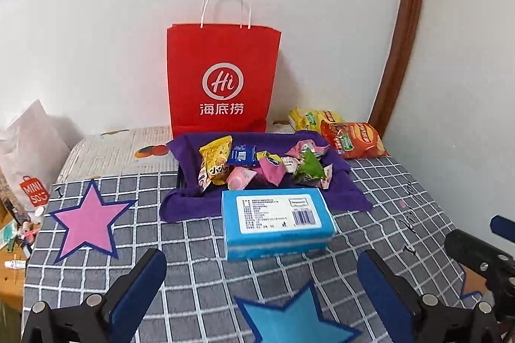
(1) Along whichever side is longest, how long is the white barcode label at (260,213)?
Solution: Roughly 0.113 meters.
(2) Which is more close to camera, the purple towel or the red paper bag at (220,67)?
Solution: Should be the purple towel.
